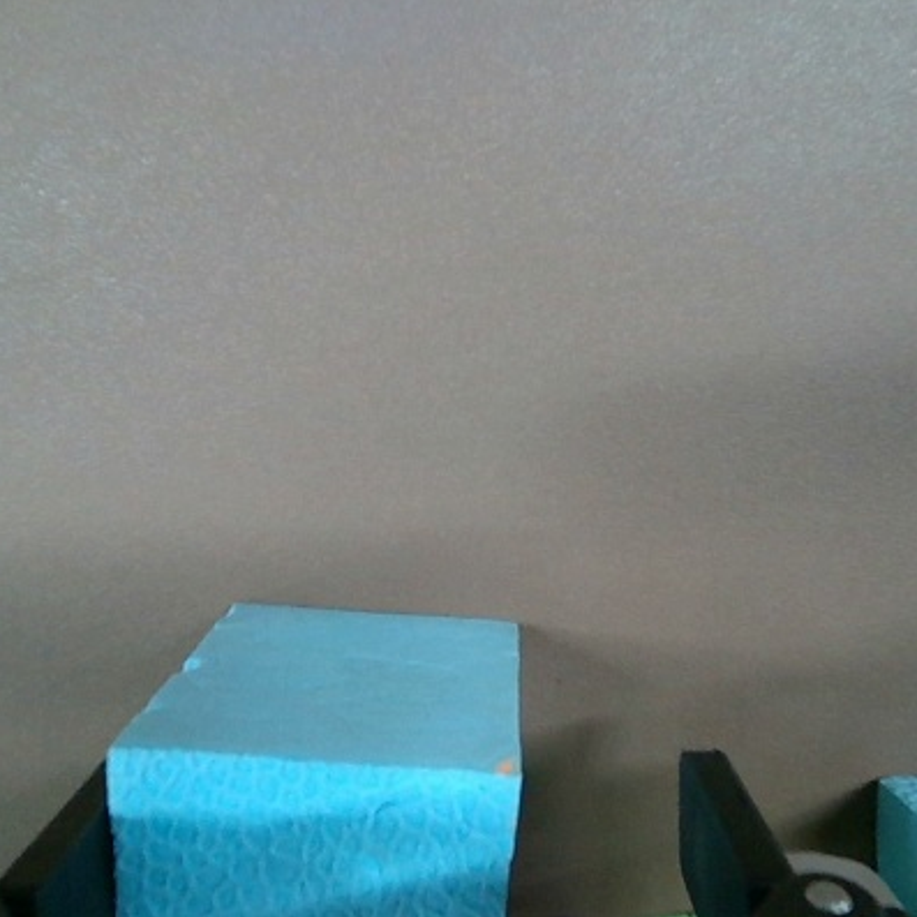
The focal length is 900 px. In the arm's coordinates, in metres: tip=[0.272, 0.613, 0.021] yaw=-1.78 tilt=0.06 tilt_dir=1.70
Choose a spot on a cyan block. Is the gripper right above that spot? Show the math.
Cyan block: at (326, 809)
Where the gripper would land: (420, 767)
Gap right in the image: about -0.008 m
Gap up in the image: about 0.015 m, after correcting for the viewing angle (in raw pixels, the point is below the landing spot)
Image right, in the arm's axes = (cos(yaw), sin(yaw)) = (cos(-1.78), sin(-1.78)) = (-0.208, -0.978)
Image up, in the arm's axes = (-sin(yaw), cos(yaw)) = (0.978, -0.208)
Move = gap right * image right + gap up * image up = -0.008 * (-0.208, -0.978) + 0.015 * (0.978, -0.208) = (0.016, 0.005) m
Goal = tip + move = (0.272, 0.613) + (0.016, 0.005) = (0.288, 0.618) m
Distance to move = sqrt(0.016^2 + 0.005^2) = 0.017 m
Lined up (within 0.02 m)? 0.017 < 0.02, so yes
